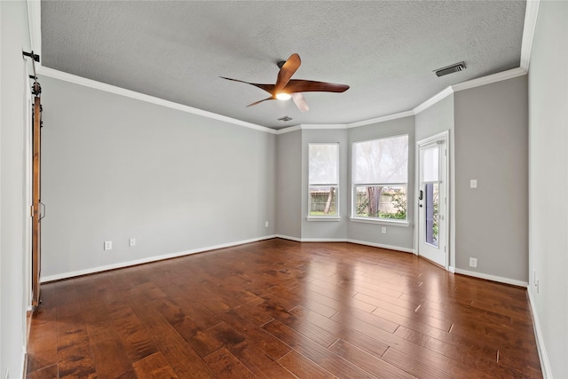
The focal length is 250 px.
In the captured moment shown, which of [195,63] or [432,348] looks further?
[195,63]

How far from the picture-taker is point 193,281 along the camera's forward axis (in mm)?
3225

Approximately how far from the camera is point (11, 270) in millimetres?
1303

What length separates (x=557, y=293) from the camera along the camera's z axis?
1.41m

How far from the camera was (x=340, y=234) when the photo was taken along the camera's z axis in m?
5.72

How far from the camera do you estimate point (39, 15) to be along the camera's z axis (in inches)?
81.2

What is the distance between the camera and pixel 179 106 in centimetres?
437

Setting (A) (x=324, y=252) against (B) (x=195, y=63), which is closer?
(B) (x=195, y=63)

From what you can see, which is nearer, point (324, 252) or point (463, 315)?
point (463, 315)

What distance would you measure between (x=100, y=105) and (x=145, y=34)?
167 cm

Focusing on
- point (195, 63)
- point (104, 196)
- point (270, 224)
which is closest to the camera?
point (195, 63)

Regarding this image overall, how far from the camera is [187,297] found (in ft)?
9.02

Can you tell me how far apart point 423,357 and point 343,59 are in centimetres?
294

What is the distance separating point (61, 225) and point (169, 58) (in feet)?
8.34

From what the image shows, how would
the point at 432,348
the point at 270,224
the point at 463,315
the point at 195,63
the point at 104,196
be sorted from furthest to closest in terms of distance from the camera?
the point at 270,224 > the point at 104,196 > the point at 195,63 > the point at 463,315 > the point at 432,348

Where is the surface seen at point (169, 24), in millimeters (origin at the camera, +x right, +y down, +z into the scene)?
(-1069, -1535, 2301)

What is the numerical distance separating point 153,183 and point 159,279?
1.59 metres

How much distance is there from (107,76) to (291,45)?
8.34 ft

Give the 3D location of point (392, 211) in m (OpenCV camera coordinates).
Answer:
(2.24, 0.46, 5.10)

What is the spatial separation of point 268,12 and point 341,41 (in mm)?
817

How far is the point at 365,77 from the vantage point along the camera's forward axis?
333cm

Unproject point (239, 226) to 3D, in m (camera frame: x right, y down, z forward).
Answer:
(-0.98, 0.82, 5.42)

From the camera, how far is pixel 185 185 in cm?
449
